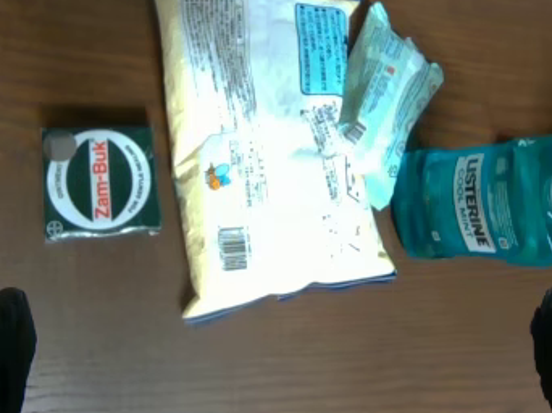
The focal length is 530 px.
The white snack bag @ (254, 23) lies, in relation to the green Zam-Buk box @ (100, 160), on the right side of it in the image.
Since the teal wipes packet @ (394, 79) won't move, the white snack bag @ (254, 23) must go to the right in the image to meet it.
The answer for where the white snack bag @ (254, 23) is vertically in the image relative to the green Zam-Buk box @ (100, 160) is up.
In image terms, the vertical direction the teal wipes packet must move to reach the green Zam-Buk box @ (100, 160) is down.
